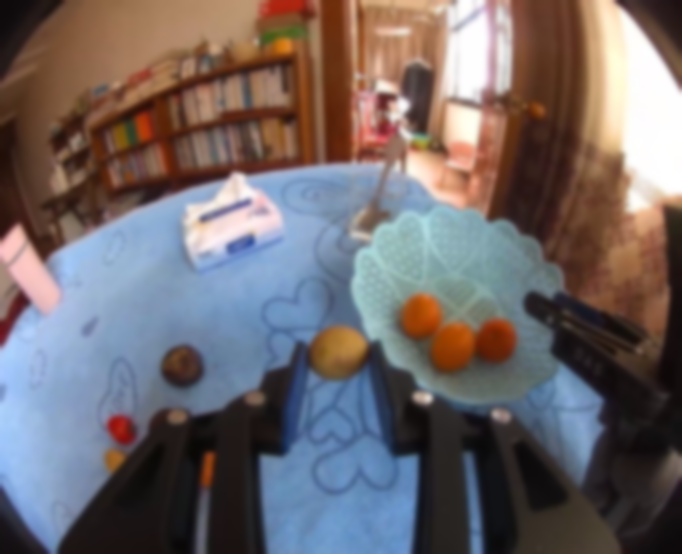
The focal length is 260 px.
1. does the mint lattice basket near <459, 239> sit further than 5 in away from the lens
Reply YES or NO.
YES
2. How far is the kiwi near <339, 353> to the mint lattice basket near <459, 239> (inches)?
Around 9.2 in, point to point.
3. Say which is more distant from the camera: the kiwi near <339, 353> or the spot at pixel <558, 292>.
the spot at pixel <558, 292>
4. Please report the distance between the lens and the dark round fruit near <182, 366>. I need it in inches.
About 7.4 in.
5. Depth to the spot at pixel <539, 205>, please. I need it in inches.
That's 30.0 in.
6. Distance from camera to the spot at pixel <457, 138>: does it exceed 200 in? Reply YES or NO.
NO
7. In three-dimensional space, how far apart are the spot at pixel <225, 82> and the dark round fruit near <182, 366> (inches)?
approx 51.8 in
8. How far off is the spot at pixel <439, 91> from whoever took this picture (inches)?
It's roughly 127.0 in from the lens.
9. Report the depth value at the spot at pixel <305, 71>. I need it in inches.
Approximately 34.2 in.
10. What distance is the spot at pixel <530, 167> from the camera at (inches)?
Depth: 28.1 in.
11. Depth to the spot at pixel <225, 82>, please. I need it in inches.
Its depth is about 35.5 in.
